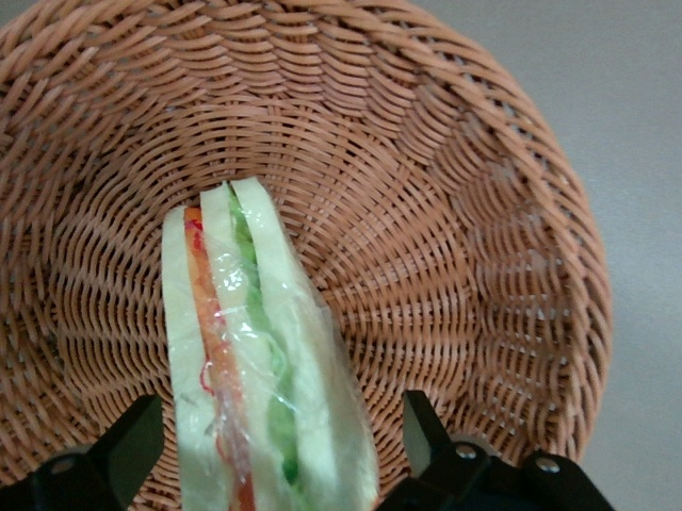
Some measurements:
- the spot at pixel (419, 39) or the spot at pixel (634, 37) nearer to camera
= spot at pixel (419, 39)
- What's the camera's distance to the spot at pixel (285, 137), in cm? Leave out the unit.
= 19
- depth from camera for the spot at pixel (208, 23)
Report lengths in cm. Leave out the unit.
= 15
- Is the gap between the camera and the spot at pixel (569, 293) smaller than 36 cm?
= Yep.
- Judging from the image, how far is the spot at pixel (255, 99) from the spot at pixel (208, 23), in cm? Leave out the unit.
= 4
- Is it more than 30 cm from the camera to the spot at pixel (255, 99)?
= Nope.
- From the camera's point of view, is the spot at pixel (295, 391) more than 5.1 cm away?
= Yep.
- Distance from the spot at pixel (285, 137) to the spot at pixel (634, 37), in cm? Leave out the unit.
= 17
